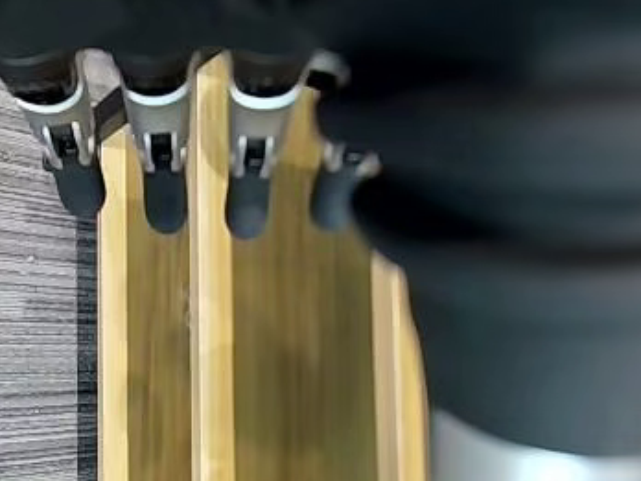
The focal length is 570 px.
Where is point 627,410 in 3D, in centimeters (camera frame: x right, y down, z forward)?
(3.7, 2.1, 7.4)

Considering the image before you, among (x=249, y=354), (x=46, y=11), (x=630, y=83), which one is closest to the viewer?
(x=630, y=83)

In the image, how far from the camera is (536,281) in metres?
0.065

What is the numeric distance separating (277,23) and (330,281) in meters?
0.495

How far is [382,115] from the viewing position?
69 mm

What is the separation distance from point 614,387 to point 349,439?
0.511 meters

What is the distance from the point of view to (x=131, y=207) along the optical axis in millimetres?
634

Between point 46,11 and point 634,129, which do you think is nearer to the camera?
point 634,129

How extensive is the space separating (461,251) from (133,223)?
0.608m

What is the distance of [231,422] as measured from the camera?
0.457 m

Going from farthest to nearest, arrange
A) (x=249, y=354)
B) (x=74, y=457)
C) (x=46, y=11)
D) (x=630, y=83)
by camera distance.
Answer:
1. (x=74, y=457)
2. (x=249, y=354)
3. (x=46, y=11)
4. (x=630, y=83)

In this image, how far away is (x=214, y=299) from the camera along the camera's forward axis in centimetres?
47.2

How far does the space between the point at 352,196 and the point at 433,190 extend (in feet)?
0.056

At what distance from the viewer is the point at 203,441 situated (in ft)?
1.432

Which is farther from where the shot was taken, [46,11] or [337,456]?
[337,456]

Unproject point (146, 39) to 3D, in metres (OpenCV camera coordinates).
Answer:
(-0.026, -0.029, 0.087)

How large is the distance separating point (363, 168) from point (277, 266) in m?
0.411

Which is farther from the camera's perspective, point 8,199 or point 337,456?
point 8,199

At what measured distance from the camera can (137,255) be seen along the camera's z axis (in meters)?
0.630

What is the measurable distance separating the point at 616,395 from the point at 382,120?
4.2 centimetres

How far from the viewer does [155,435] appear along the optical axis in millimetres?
604

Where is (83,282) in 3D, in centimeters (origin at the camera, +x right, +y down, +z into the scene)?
(-29.4, 5.2, 69.0)

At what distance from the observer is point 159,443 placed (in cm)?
60.5
